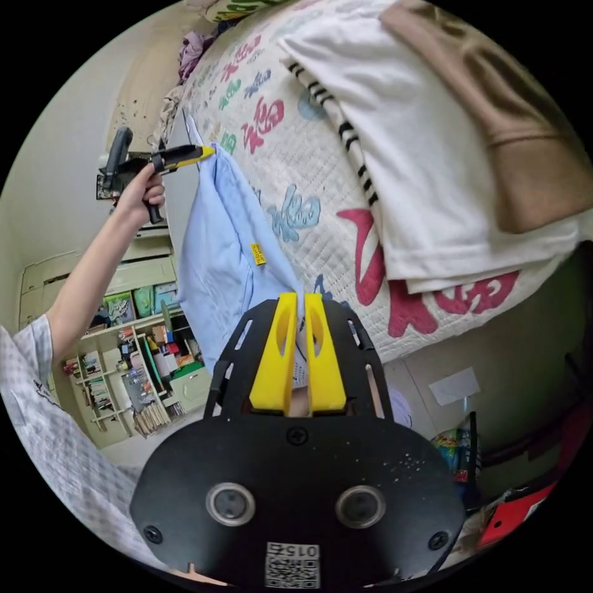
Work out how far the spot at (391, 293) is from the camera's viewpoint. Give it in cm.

18.2 cm.

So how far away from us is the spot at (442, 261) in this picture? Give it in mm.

117 mm.

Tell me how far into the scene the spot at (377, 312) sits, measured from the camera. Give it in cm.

19.8 cm.

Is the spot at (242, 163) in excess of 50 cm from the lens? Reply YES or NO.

NO.

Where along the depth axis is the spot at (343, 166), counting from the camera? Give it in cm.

18.9 cm.

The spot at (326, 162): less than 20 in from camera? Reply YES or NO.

YES.

